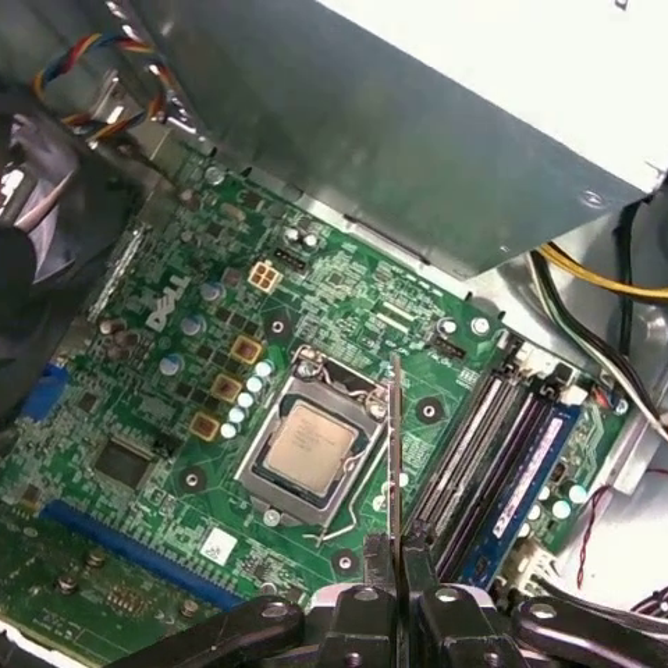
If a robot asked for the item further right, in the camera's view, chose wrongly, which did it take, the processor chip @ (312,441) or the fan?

The fan.

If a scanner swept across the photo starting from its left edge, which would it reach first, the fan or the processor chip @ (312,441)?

The fan.

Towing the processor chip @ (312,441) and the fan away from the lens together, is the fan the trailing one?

Yes.

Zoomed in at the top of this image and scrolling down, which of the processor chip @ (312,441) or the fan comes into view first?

The fan.

